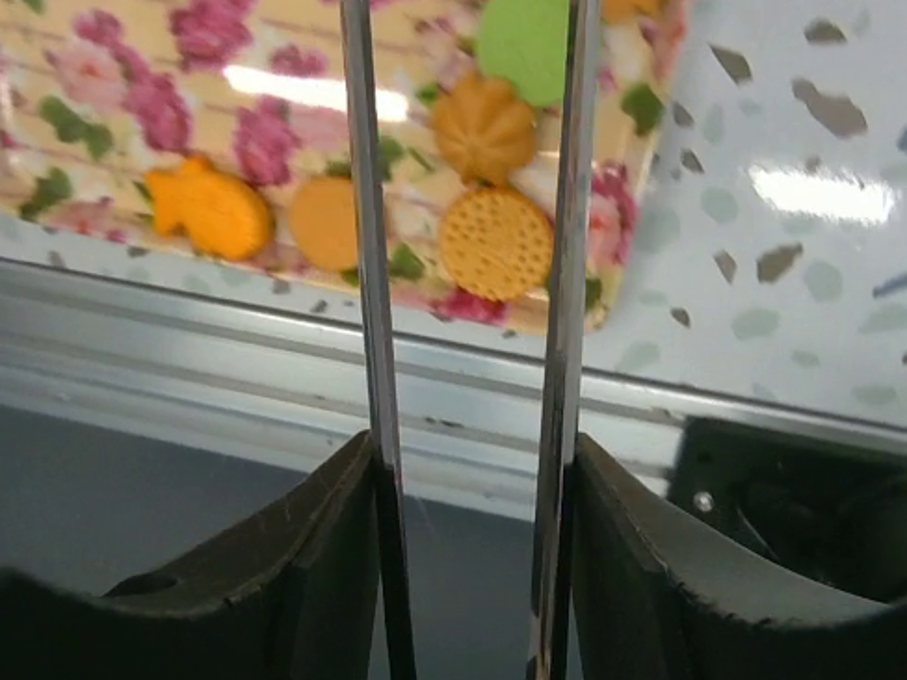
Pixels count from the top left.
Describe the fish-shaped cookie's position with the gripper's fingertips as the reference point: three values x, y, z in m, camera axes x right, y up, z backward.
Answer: (-0.118, 0.086, -0.160)
